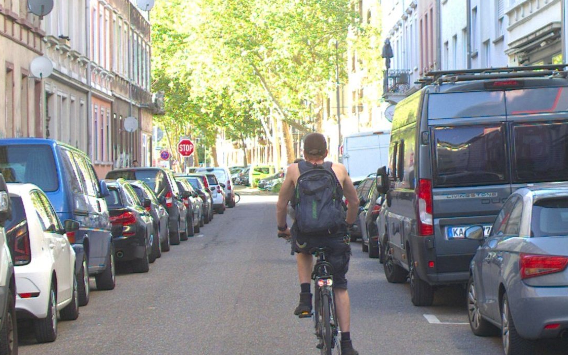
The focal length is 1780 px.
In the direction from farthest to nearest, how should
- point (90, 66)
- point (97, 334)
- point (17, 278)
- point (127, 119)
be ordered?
point (127, 119), point (90, 66), point (97, 334), point (17, 278)

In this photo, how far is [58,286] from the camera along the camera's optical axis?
16.1 m

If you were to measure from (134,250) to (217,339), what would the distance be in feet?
37.1

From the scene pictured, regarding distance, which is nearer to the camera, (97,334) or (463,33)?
(97,334)

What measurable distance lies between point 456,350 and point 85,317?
15.9 ft

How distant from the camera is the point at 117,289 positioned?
23.5 m

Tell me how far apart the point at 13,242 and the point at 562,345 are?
172 inches

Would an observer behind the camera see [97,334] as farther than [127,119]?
No

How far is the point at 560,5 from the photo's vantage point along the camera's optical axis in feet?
120

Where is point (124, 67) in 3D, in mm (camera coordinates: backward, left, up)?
(-68071, 6068, 4157)

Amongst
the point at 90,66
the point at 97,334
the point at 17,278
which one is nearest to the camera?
the point at 17,278

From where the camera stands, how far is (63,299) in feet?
52.8

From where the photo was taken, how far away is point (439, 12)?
220ft

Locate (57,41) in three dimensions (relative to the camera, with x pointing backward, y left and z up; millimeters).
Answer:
(-48224, 6111, 3635)

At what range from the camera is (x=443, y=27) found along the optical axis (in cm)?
6555

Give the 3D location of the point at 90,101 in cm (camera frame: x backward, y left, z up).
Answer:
(-5632, 608, 238)

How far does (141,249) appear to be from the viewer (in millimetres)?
26985

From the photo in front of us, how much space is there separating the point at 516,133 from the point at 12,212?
725cm

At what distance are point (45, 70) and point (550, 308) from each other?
33699mm

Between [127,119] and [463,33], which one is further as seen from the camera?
[127,119]

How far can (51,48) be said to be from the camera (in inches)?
1862

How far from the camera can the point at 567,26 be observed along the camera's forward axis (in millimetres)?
33823

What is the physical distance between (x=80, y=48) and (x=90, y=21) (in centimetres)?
361
